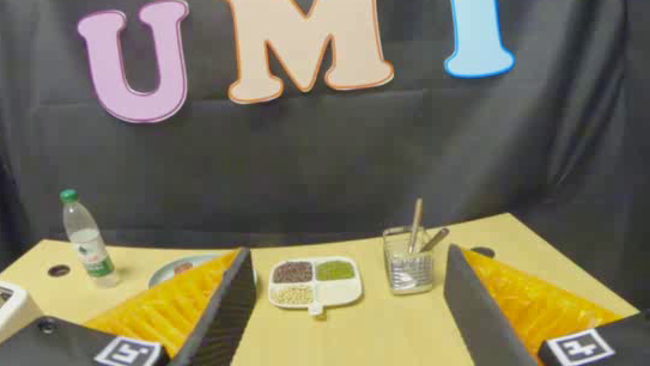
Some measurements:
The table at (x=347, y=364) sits 20.0 inches from the camera.
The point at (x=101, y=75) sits 31.7 inches from the camera.
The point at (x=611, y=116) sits 33.2 inches from the camera.
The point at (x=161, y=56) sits 31.1 inches from the camera.
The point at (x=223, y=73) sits 31.8 inches from the camera.
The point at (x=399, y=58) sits 31.5 inches from the camera.
